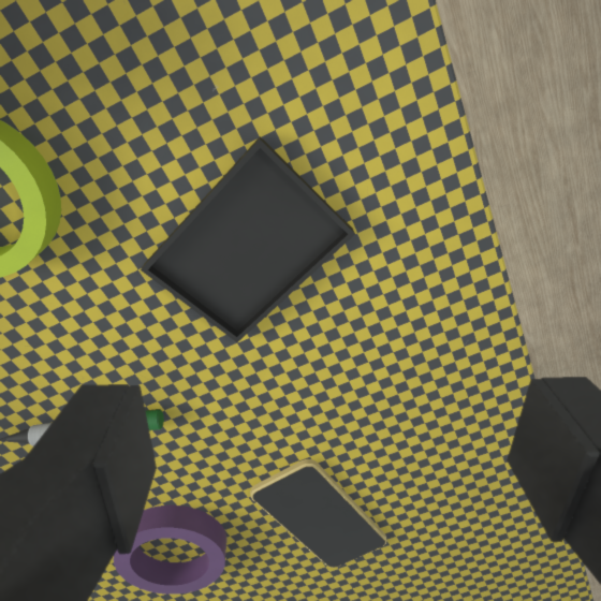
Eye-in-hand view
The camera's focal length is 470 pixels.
By my estimate, point 37,424 is 39.2 cm from the camera.
Measured from the camera, the tray seen at 248,243 is 32.2 cm away.
Depth-wise, of the phone seen at 319,513 and point 540,278, the nearer is the phone seen at 319,513.
The distance from the camera to point 290,106 minus the distance to point 0,490 comes out to 21.7 cm.
Depth-wise, of point 382,96 and point 216,377, the nearer is point 382,96.
The range from the camera to point 460,260 is 34.2 cm.
